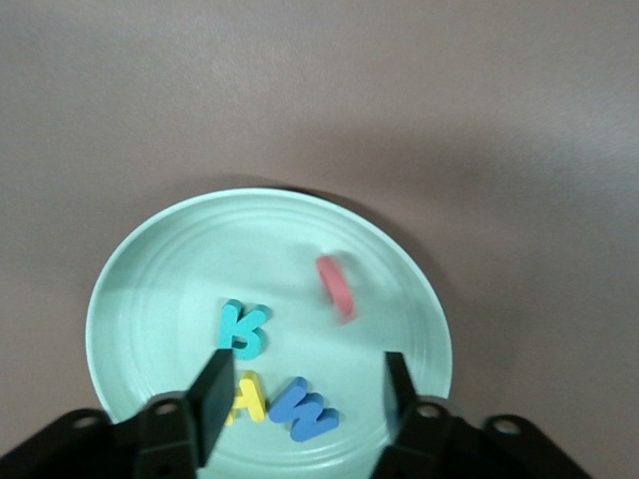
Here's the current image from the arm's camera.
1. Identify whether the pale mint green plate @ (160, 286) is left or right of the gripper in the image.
To reach the pale mint green plate @ (160, 286), the hand has to go left.
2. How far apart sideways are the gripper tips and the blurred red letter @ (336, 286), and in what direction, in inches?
Centering the tool tip on the blurred red letter @ (336, 286) calls for a sideways translation of 0.4 inches to the right.
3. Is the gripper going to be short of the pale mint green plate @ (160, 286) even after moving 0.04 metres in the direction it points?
yes
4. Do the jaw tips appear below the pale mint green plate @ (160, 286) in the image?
Yes.
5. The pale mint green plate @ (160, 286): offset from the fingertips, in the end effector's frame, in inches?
The fingertips will meet the pale mint green plate @ (160, 286) after a gripper-frame move of 3.5 inches to the left, 0.9 inches up and 2.8 inches forward.
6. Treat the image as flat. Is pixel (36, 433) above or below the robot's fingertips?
Pixel (36, 433) appears below the robot's fingertips in the image.
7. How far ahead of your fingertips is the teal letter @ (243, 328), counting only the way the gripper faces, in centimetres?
The remaining forward travel before the fingers are even with the teal letter @ (243, 328) is 7.3 centimetres.
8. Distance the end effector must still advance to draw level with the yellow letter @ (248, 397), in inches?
Measured along the approach axis, the fingertips are short of the yellow letter @ (248, 397) by 3.2 inches.
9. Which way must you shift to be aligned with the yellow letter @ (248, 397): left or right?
From the hand's current position, the yellow letter @ (248, 397) is to the left.
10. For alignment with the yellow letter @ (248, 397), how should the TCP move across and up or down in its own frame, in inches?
The alignment correction needed for the yellow letter @ (248, 397) in the end effector's frame is 1.6 inches to the left and 1.9 inches down.
